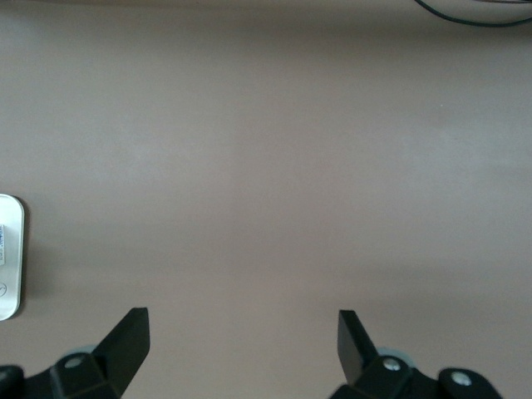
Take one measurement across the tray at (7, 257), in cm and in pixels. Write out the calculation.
Actual size ≈ 20.8 cm
Edges: (12, 196), (12, 316)
Size in pixels = 316 − 196 = 120 px
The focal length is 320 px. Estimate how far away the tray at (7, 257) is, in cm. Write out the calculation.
Depth = focal length × actual size / size in pixels = 320 × 20.8 / 120 = 55.5 cm
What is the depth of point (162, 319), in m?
0.566
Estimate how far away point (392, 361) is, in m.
0.105
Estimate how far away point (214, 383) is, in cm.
56.8
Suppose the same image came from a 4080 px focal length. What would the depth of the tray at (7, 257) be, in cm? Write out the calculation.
Depth = focal length × actual size / size in pixels = 4080 × 20.8 / 120 = 707.2 cm
